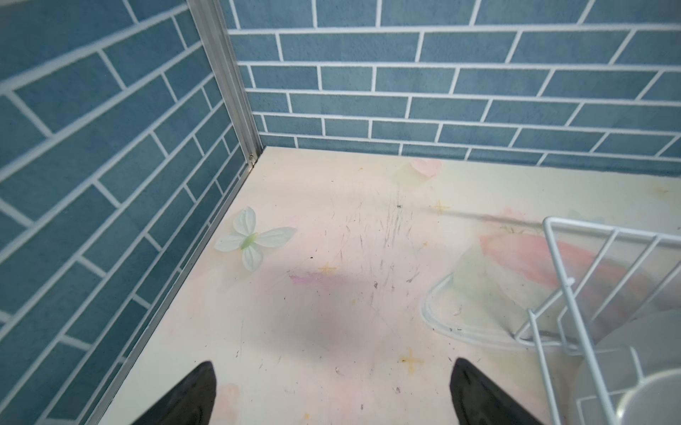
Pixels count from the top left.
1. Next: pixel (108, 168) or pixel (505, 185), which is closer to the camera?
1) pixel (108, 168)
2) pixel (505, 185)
1
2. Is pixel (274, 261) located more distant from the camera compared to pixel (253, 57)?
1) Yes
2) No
2
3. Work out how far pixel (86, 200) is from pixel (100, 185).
0.8 in
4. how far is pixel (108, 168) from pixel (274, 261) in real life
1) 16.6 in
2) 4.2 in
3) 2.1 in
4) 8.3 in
4
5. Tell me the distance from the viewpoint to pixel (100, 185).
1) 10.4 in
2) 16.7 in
1
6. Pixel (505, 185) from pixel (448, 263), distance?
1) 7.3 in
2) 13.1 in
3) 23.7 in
1
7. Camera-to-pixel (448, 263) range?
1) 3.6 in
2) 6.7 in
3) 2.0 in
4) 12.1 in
4
